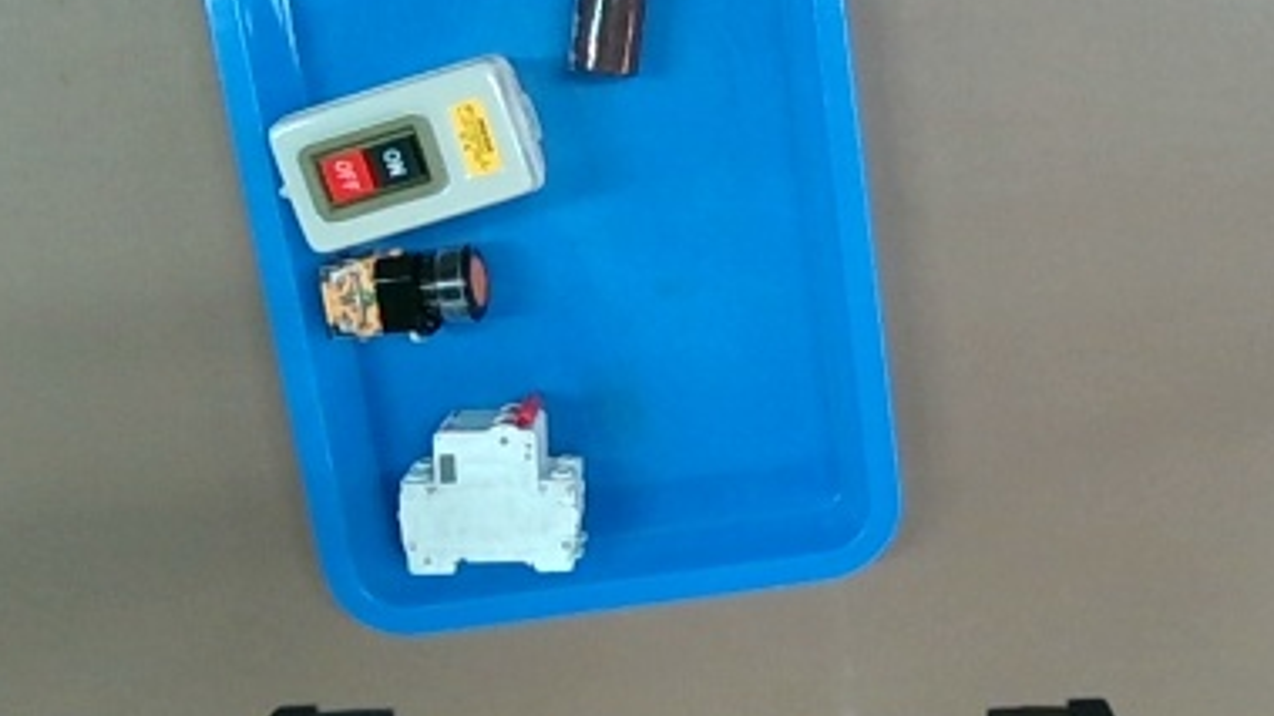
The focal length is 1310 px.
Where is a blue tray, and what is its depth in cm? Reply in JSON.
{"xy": [684, 284], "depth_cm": 59.6}
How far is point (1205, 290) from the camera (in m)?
0.610
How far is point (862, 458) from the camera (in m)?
0.592
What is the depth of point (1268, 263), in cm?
60.9
